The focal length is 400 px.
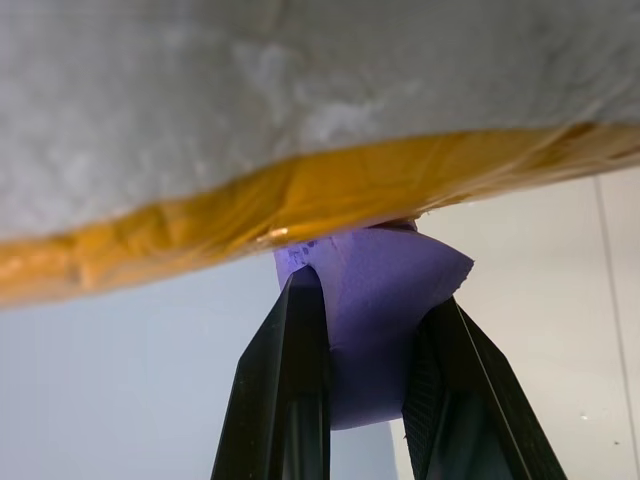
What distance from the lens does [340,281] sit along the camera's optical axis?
67 mm

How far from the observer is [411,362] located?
77mm

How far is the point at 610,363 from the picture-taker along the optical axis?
0.285 meters

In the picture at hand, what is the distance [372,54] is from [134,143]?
35mm

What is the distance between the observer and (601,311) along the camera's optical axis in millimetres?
284

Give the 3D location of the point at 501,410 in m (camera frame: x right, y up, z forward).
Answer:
(0.028, -0.026, 0.060)

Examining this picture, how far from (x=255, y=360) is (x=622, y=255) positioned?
0.293 meters

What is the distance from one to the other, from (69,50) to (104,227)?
2.6 cm

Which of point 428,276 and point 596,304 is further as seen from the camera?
point 596,304

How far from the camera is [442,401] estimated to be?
64 mm

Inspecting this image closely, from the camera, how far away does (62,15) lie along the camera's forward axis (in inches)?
1.92

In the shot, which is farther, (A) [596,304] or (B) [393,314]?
(A) [596,304]

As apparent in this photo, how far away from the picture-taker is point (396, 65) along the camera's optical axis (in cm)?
5.5

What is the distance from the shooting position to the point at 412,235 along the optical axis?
0.066m

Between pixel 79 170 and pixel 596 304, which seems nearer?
pixel 79 170

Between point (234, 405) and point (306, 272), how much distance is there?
28mm

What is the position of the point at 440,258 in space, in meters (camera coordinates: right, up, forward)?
(0.020, -0.003, 0.066)

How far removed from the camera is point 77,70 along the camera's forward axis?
1.94 inches

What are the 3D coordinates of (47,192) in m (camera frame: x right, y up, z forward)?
(-0.041, 0.008, 0.059)

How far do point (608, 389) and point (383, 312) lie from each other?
12.48 inches
